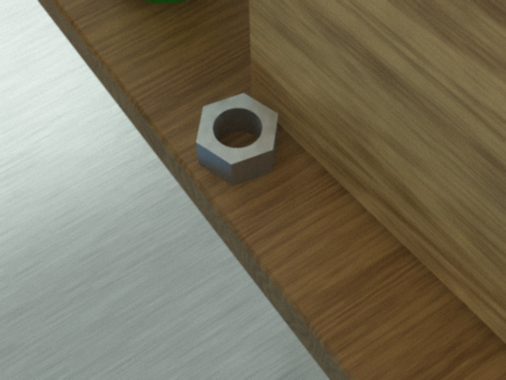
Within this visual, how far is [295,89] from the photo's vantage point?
0.44 metres

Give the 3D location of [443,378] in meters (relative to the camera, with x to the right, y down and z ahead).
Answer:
(0.085, 0.084, 0.411)

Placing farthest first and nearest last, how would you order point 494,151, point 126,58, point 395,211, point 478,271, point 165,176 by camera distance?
point 165,176 → point 126,58 → point 395,211 → point 478,271 → point 494,151

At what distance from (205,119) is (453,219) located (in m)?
0.14

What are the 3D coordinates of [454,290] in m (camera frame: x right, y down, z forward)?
(0.094, 0.047, 0.428)

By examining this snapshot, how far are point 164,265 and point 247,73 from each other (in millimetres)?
748

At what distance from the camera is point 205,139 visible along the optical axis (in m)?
0.46

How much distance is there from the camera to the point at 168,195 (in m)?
1.28

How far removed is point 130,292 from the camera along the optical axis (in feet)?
3.96

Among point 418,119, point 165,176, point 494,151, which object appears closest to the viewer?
point 494,151

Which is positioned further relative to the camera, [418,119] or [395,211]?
[395,211]

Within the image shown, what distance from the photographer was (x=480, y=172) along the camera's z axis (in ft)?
1.16

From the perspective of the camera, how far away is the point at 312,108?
0.44 meters

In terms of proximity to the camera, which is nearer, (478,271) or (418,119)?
(418,119)

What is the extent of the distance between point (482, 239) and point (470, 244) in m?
0.01

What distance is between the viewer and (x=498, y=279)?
38.9 centimetres

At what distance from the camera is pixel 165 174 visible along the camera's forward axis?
1.30 m

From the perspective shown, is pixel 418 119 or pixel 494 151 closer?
pixel 494 151

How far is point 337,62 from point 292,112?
0.229 ft

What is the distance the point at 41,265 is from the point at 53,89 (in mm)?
299

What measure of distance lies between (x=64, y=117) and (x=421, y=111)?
3.471 ft

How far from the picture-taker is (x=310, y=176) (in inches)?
18.48

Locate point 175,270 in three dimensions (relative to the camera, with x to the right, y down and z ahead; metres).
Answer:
(-0.102, 0.107, 1.223)
